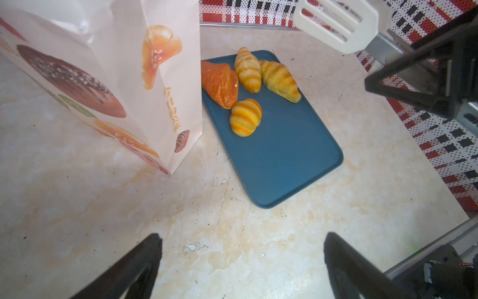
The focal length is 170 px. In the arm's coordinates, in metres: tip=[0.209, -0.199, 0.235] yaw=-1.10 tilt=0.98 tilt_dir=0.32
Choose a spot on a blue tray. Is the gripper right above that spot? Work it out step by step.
Blue tray: pixel (291, 152)
Going straight down, the gripper lands at: (213, 244)
Gap right in the image ≈ 0.167 m
Gap up in the image ≈ 0.178 m
Image right, in the arm's axes = (cos(yaw), sin(yaw)) = (cos(-1.10), sin(-1.10)) = (0.454, -0.891)
Image up, in the arm's axes = (-sin(yaw), cos(yaw)) = (0.891, 0.454)
Move = gap right × image right + gap up × image up = 0.167 × (0.454, -0.891) + 0.178 × (0.891, 0.454) = (0.234, -0.068) m
Goal = tip + move = (0.209, -0.199) + (0.234, -0.068) = (0.443, -0.267) m
Length of the move = √(0.234² + (-0.068)²) = 0.244 m
Lined up (within 0.02 m)? 0.244 ≥ 0.02, so no
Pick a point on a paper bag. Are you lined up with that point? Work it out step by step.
Paper bag: pixel (112, 56)
Going straight down, the gripper lands at: (213, 244)
Gap right in the image ≈ -0.088 m
Gap up in the image ≈ 0.098 m
Image right, in the arm's axes = (cos(yaw), sin(yaw)) = (cos(-1.10), sin(-1.10)) = (0.454, -0.891)
Image up, in the arm's axes = (-sin(yaw), cos(yaw)) = (0.891, 0.454)
Move = gap right × image right + gap up × image up = -0.088 × (0.454, -0.891) + 0.098 × (0.891, 0.454) = (0.047, 0.123) m
Goal = tip + move = (0.209, -0.199) + (0.047, 0.123) = (0.256, -0.076) m
Length of the move = √(0.047² + 0.123²) = 0.132 m
Lined up (within 0.02 m)? 0.132 ≥ 0.02, so no
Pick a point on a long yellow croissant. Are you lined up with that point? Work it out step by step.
Long yellow croissant: pixel (277, 79)
Going straight down, the gripper lands at: (213, 244)
Gap right in the image ≈ 0.133 m
Gap up in the image ≈ 0.345 m
Image right, in the arm's axes = (cos(yaw), sin(yaw)) = (cos(-1.10), sin(-1.10)) = (0.454, -0.891)
Image up, in the arm's axes = (-sin(yaw), cos(yaw)) = (0.891, 0.454)
Move = gap right × image right + gap up × image up = 0.133 × (0.454, -0.891) + 0.345 × (0.891, 0.454) = (0.368, 0.038) m
Goal = tip + move = (0.209, -0.199) + (0.368, 0.038) = (0.577, -0.161) m
Length of the move = √(0.368² + 0.038²) = 0.370 m
Lined up (within 0.02 m)? 0.370 ≥ 0.02, so no
